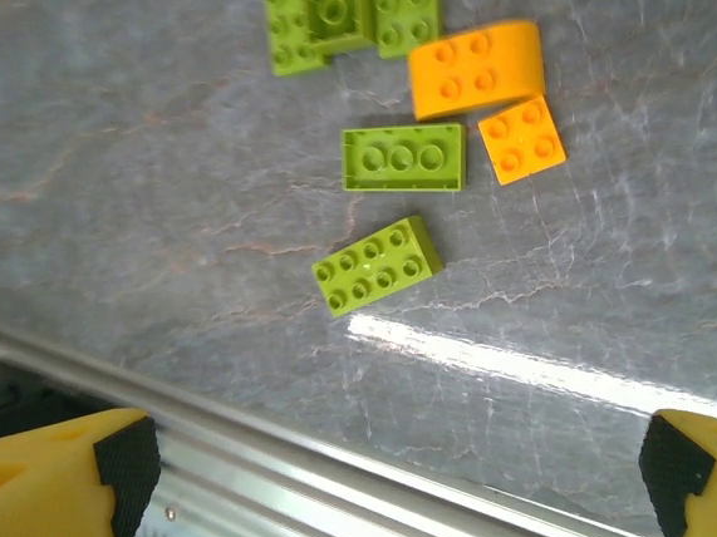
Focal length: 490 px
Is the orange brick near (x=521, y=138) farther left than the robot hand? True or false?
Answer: false
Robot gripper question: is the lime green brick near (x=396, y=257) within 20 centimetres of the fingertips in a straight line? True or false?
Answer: true
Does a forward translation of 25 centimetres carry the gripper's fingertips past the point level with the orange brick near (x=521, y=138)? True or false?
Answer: true
